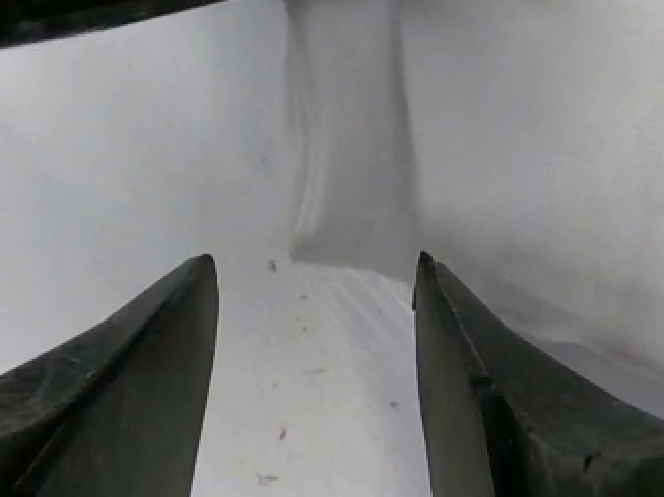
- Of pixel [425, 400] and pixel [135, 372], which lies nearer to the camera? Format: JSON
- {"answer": "pixel [135, 372]"}
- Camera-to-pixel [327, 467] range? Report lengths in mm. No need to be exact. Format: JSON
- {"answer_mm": 198}
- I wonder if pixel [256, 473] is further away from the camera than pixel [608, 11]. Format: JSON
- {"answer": true}
